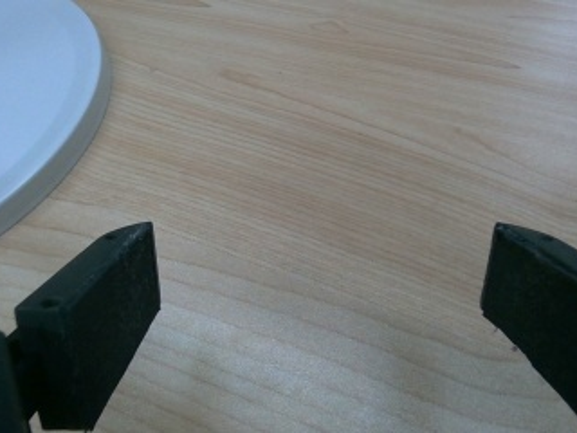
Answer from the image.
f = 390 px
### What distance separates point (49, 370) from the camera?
approx. 6.2 centimeters

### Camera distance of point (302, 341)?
approx. 12.7 centimeters

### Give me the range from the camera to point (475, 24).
approx. 22.1 centimeters

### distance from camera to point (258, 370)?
approx. 12.2 centimeters

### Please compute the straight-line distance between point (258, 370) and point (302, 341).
approx. 1.6 centimeters

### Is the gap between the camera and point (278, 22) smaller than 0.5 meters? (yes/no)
yes

